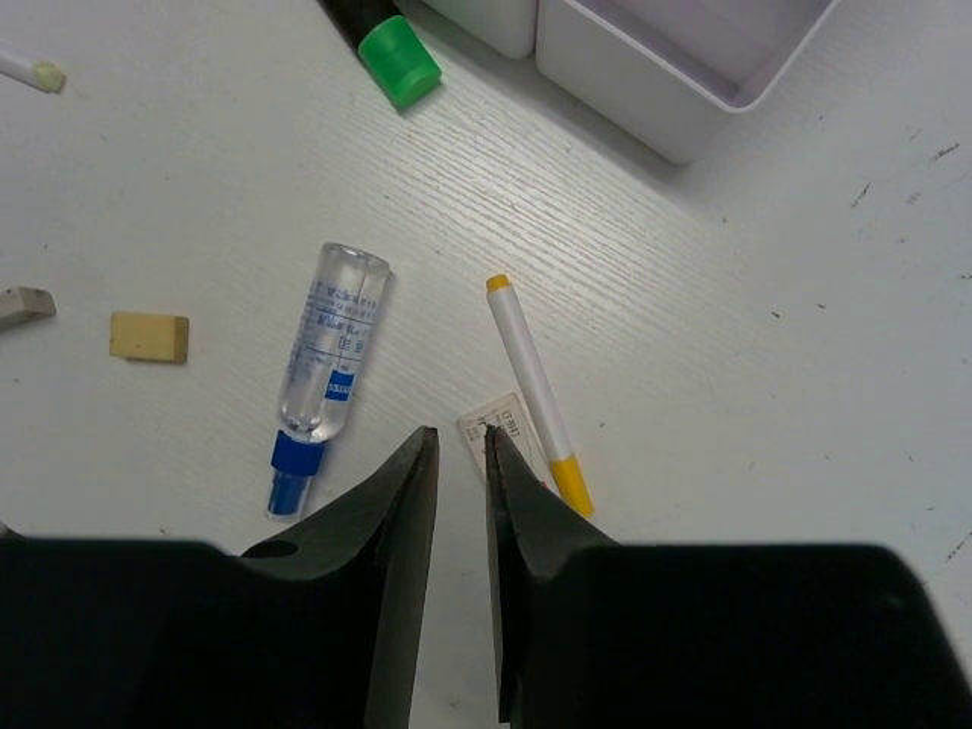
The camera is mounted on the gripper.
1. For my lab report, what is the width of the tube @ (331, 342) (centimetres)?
Maybe 3.2 centimetres.
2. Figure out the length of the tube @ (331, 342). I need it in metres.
About 0.130 metres, I think.
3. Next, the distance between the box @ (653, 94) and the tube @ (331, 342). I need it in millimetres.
170 millimetres or so.
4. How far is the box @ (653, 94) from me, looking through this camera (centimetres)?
Depth: 23.8 centimetres.
